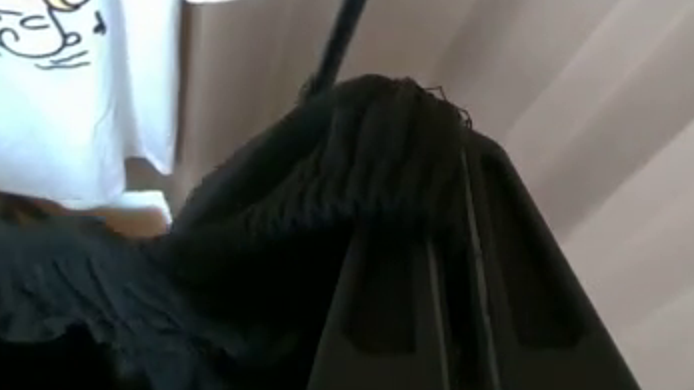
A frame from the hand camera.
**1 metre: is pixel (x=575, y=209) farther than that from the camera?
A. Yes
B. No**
B

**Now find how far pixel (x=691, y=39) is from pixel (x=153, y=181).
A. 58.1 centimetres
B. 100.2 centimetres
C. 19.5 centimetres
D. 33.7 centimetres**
B

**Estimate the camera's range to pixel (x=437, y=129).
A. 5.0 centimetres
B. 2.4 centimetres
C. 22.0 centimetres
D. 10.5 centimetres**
D

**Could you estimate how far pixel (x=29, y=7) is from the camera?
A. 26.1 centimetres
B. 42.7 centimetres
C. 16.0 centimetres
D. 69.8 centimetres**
D

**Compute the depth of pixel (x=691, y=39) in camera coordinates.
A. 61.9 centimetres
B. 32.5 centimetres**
A

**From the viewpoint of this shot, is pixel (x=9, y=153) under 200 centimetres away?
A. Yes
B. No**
A

